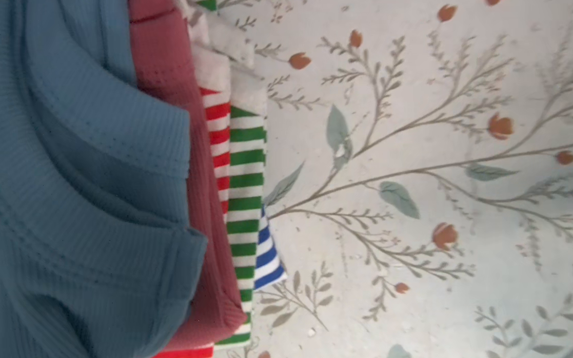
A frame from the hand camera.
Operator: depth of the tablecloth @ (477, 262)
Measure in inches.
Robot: ~7.1 inches
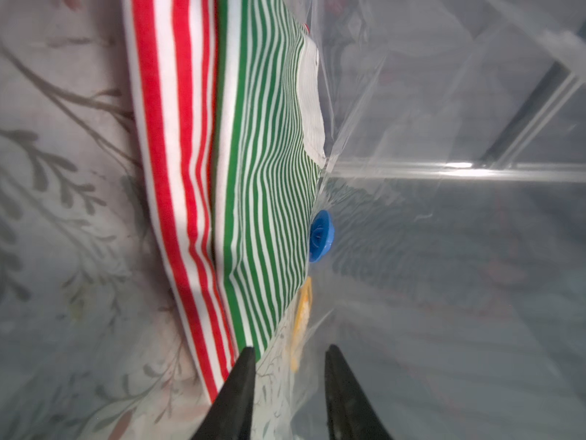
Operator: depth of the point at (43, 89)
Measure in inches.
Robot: ~2.4 inches
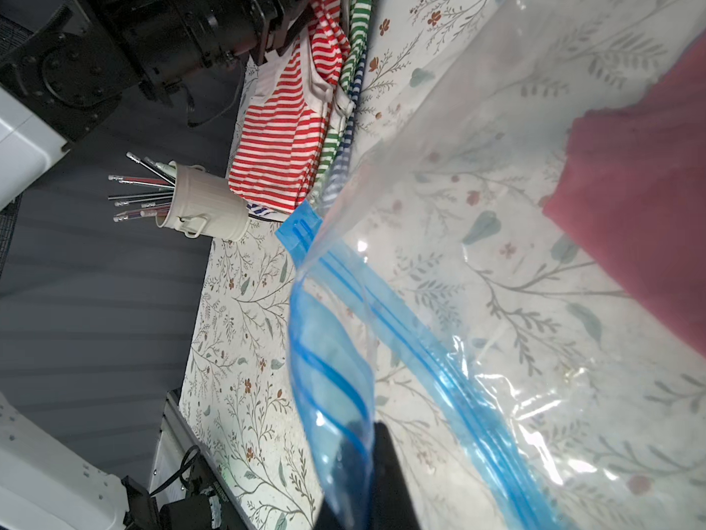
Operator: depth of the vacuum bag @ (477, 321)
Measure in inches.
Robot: ~9.4 inches
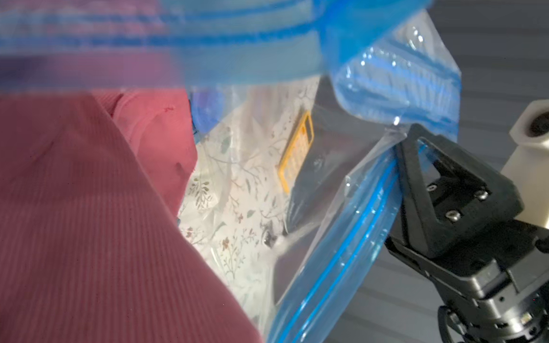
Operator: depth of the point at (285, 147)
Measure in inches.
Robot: ~23.2 inches
